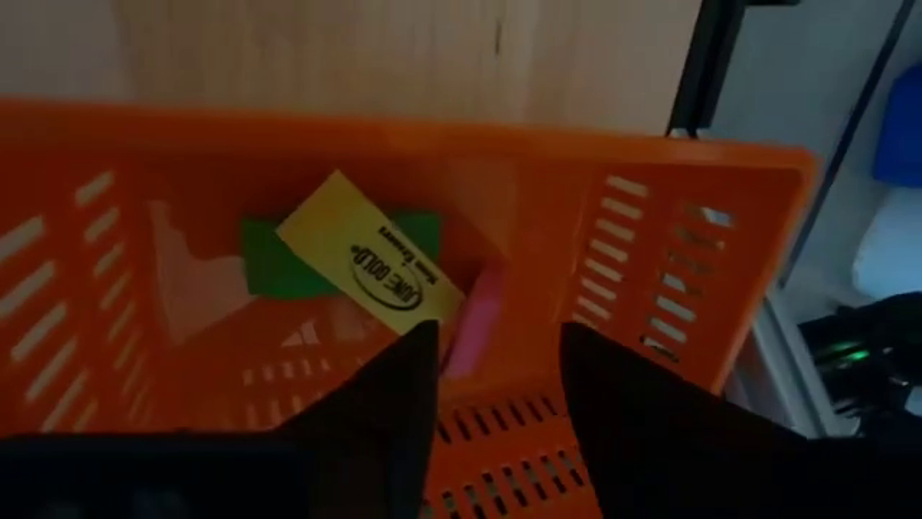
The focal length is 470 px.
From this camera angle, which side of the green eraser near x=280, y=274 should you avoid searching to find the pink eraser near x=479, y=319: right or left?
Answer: left
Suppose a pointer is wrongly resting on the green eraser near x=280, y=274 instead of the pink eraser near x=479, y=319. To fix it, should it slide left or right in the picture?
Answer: right
